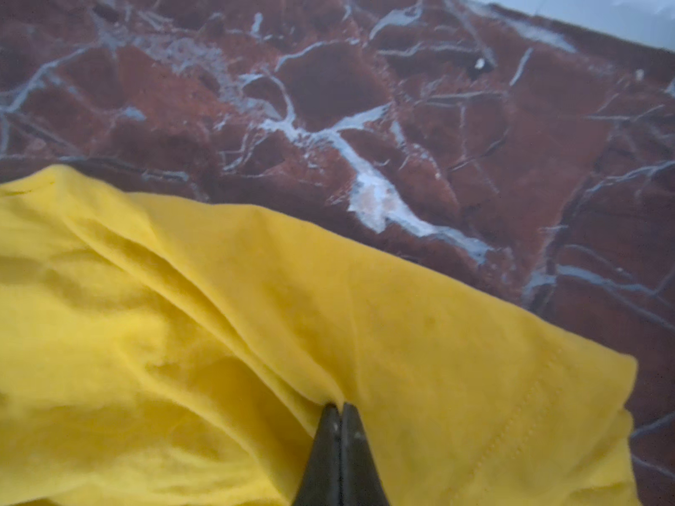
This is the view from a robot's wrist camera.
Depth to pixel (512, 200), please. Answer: approximately 127mm
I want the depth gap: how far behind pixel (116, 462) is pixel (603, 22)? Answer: approximately 45mm
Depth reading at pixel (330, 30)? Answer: approximately 130mm
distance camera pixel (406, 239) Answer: approximately 122mm
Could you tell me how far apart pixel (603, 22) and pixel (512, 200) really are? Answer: approximately 101mm
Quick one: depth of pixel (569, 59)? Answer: approximately 138mm
